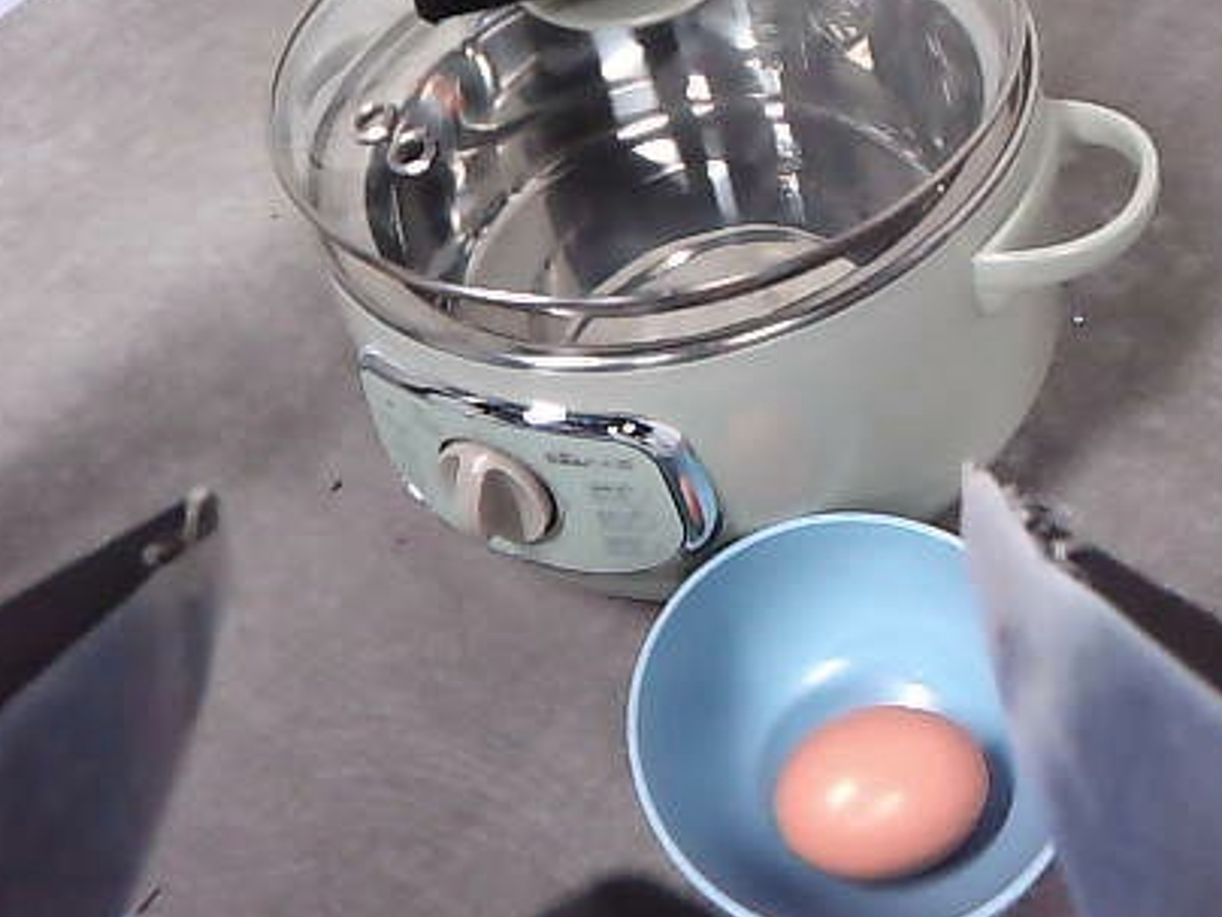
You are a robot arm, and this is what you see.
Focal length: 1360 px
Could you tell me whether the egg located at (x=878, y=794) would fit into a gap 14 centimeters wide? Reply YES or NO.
YES.
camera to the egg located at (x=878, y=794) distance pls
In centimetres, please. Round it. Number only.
36
